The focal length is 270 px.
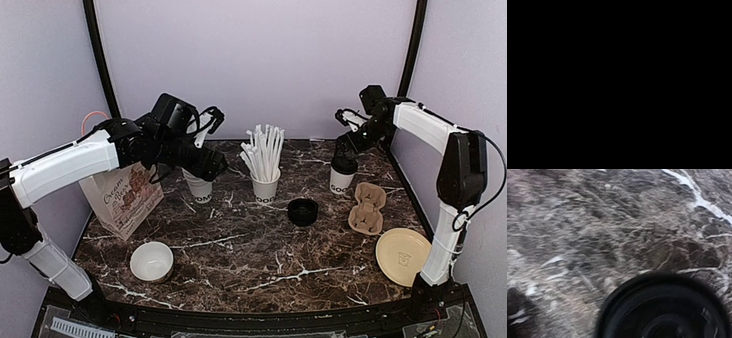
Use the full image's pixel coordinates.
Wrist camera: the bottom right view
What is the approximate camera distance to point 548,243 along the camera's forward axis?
0.946ft

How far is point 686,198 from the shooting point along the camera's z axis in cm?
27.9

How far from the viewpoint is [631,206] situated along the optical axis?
284mm

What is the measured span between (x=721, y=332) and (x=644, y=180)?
19.3cm

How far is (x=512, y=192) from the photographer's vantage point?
30.1 centimetres

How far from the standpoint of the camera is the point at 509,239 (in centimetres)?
29.4

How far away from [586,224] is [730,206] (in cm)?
15.9

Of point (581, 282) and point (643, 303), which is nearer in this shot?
point (643, 303)

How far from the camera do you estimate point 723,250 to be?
0.880 ft

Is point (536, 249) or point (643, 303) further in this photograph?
point (536, 249)

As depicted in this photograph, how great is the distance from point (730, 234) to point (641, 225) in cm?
9.6

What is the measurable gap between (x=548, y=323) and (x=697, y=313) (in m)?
0.185

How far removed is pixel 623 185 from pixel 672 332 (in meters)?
0.187

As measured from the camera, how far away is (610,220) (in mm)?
284

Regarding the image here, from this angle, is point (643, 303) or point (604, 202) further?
point (604, 202)

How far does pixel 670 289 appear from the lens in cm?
15.2

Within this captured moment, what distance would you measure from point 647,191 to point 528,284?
166 millimetres

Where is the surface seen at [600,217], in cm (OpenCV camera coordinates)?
(-2.1, -3.9, 28.6)

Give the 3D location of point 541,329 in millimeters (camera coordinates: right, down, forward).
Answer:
(-86, 83, 278)

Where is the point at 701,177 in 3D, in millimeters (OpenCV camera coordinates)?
(90, -85, 280)

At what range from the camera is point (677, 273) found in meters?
0.270
